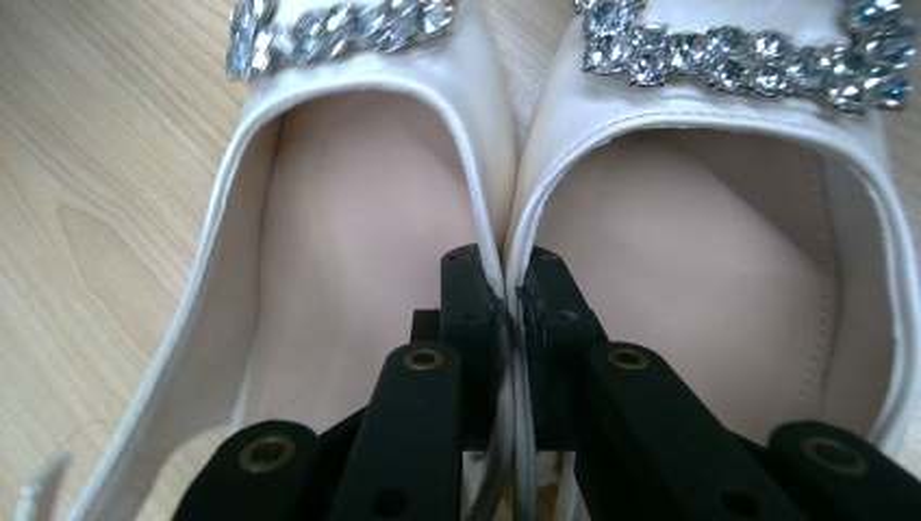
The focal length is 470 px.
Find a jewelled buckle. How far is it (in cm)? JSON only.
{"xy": [739, 59], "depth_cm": 8.4}
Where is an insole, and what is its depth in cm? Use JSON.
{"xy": [685, 229], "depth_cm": 11.5}
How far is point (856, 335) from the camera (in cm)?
9.6
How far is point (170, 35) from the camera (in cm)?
16.6
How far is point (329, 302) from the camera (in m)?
0.15
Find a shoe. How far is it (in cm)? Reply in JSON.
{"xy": [709, 198], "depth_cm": 11.4}
